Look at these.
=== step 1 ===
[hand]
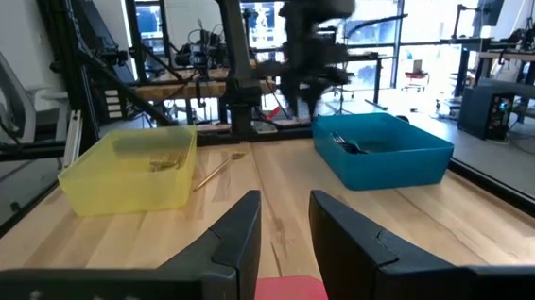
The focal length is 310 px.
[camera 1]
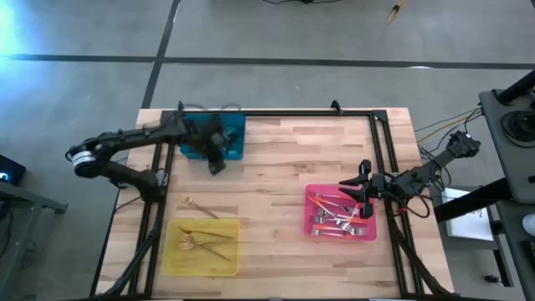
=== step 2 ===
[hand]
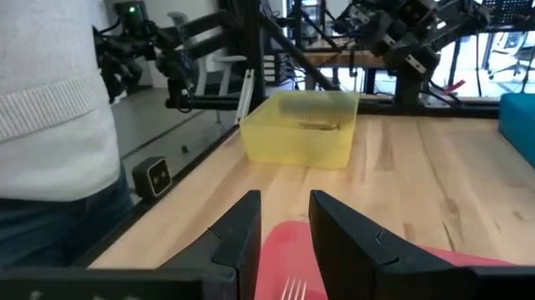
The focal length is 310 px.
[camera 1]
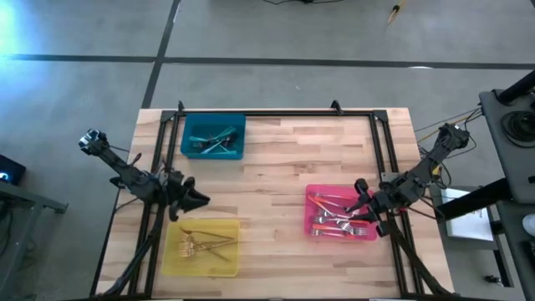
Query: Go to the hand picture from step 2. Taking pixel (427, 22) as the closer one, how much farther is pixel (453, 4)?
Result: about 10.6 centimetres
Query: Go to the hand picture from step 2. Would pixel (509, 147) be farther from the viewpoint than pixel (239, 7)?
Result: no
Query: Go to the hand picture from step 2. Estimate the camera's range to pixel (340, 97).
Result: about 67.3 centimetres
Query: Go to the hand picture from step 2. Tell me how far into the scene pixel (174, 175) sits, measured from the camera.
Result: about 48.4 centimetres
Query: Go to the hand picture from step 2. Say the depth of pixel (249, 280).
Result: about 6.8 centimetres
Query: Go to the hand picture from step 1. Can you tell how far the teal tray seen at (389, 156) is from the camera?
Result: about 48.3 centimetres
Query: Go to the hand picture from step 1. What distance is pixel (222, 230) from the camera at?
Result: about 7.2 centimetres
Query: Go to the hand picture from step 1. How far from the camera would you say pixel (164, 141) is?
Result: about 66.4 centimetres
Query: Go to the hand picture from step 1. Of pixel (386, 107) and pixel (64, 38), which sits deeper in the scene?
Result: pixel (386, 107)
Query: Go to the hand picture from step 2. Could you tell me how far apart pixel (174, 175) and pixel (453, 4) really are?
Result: about 65.7 centimetres
